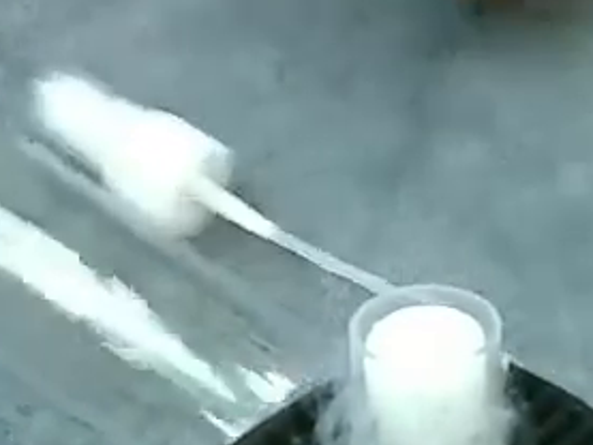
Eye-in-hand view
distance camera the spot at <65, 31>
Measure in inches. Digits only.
9.3

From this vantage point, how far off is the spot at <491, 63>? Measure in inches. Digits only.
8.4

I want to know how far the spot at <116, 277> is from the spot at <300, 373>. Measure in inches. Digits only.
1.9

